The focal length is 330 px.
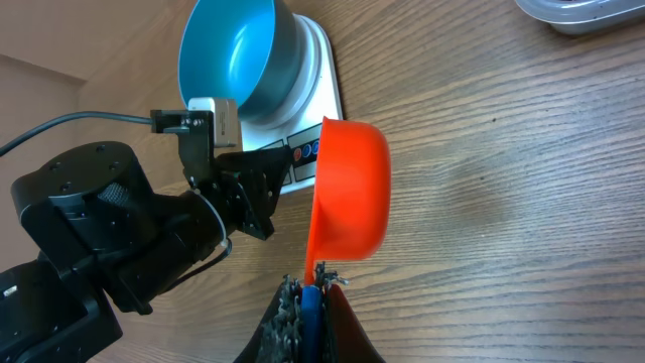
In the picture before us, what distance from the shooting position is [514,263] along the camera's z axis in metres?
0.26

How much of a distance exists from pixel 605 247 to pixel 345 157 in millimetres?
233

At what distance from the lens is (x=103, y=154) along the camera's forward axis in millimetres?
211

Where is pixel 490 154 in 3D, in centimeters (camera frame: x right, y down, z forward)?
(14.6, -2.1, 28.0)

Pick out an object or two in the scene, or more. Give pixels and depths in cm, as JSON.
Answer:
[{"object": "orange scoop", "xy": [353, 192], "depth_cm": 11.2}]

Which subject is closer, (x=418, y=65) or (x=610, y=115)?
(x=610, y=115)

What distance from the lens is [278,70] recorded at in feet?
1.07

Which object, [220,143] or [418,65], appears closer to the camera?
[220,143]

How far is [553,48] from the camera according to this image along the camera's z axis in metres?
0.26

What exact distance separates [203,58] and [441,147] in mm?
307

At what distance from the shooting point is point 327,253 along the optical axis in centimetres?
11.6

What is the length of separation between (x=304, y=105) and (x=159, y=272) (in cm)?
22.9

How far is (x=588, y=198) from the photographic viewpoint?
238 millimetres

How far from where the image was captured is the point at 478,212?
28.2cm

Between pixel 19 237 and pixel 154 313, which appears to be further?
pixel 19 237

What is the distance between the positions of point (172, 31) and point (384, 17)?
462 millimetres

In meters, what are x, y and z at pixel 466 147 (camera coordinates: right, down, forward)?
(0.131, -0.029, 0.292)

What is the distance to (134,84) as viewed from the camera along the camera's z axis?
0.71 metres
